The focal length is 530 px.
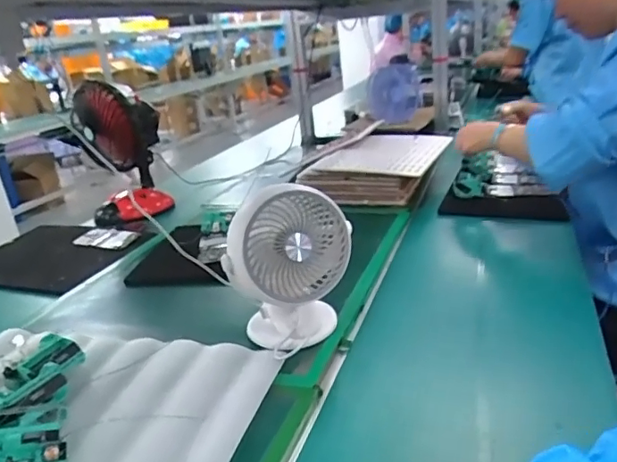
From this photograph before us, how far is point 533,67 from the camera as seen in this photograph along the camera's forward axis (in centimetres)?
252.3

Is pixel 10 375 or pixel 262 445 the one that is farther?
pixel 10 375

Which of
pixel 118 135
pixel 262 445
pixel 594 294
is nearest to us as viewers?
pixel 262 445

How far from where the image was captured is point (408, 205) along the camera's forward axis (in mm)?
1138

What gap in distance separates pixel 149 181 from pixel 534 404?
3.394 feet

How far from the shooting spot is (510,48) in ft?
8.378

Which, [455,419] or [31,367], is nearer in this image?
[31,367]

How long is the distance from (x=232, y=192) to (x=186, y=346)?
2.499 ft

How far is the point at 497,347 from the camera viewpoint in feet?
3.625

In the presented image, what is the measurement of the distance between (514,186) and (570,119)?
322 mm

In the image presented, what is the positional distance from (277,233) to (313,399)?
0.607 ft

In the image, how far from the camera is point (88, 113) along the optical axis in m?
1.221

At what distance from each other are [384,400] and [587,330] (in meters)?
0.435

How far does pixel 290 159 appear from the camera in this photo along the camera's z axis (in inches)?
68.23

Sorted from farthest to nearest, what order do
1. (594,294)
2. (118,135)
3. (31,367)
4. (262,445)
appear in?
1. (118,135)
2. (594,294)
3. (31,367)
4. (262,445)

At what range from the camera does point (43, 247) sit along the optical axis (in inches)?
42.78

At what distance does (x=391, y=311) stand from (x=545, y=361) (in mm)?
335

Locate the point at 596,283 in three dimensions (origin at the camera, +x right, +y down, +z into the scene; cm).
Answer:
(56.9, 10.3, 103.5)

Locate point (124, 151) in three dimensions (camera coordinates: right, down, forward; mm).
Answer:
(-436, -190, 1284)

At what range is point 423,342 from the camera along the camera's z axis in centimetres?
110.6

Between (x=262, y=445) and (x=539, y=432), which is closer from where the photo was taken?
(x=262, y=445)

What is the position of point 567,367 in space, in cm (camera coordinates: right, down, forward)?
(53.3, 28.0, 108.3)

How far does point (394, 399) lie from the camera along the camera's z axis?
3.643 ft
